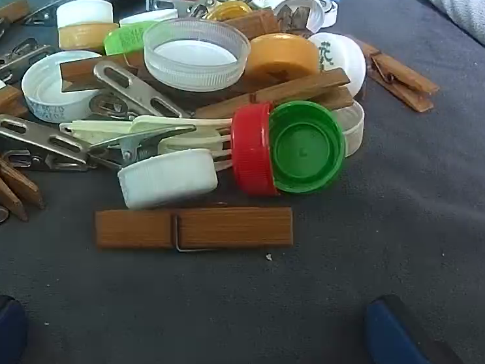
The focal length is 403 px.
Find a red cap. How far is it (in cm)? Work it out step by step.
Pixel: (252, 150)
Opposite edges: (249, 104), (256, 195)
Span in the image = sqrt((256 - 249)^2 + (195 - 104)^2) = 91 px
Physical span: about 2.8 cm
Depth = focal length * physical span / span in the image = 403 * 2.8 / 91 = 12.4 cm
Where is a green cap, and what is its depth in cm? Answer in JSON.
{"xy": [307, 148], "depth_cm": 12.7}
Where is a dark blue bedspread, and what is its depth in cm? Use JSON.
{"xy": [425, 264], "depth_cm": 11.2}
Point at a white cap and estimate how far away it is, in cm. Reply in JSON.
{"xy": [167, 179], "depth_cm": 11.5}
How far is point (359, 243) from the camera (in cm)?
11.8
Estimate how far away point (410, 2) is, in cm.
24.1
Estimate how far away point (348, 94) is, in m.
0.137
